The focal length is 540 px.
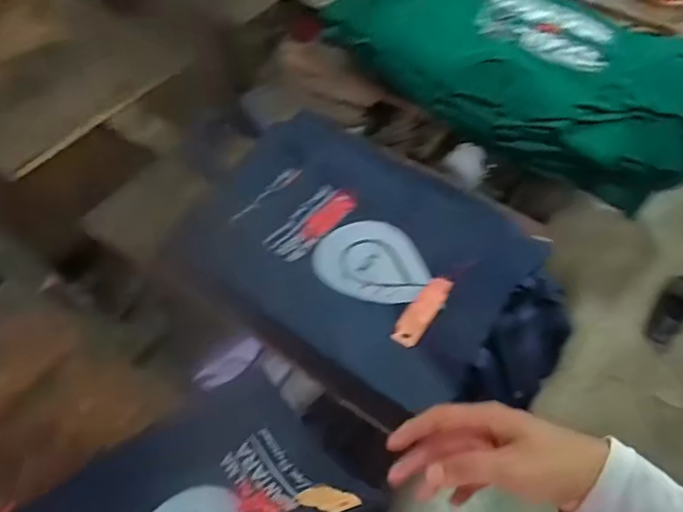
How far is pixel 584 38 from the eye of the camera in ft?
3.09

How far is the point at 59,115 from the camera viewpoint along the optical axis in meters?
1.18

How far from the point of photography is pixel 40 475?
0.63 meters

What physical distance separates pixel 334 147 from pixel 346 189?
73 mm

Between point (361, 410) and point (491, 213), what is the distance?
313 millimetres

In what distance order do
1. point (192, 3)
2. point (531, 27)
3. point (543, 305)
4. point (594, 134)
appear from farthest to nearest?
point (192, 3) > point (531, 27) > point (594, 134) > point (543, 305)

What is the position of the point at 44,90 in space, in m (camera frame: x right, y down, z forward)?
(-0.603, -0.338, 1.167)

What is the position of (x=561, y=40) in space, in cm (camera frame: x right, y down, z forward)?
(39.4, -38.6, 95.3)

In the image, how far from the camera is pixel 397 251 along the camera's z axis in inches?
29.73

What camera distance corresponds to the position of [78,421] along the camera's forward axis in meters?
0.67

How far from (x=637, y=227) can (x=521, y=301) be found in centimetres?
154.3

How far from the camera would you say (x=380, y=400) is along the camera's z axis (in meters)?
0.63

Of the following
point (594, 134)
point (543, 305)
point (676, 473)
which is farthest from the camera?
point (676, 473)

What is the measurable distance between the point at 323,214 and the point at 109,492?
444 millimetres

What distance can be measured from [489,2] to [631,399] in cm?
140.9

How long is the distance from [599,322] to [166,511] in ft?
5.23

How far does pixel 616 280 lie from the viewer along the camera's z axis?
1.94 m

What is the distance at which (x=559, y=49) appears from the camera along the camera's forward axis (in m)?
0.95

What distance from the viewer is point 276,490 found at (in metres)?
0.59

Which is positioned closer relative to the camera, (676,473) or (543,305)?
(543,305)

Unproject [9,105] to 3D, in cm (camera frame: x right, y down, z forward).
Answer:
(-65.5, -29.9, 113.8)

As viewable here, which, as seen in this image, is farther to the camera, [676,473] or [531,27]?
[676,473]

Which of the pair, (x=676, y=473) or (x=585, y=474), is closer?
(x=585, y=474)
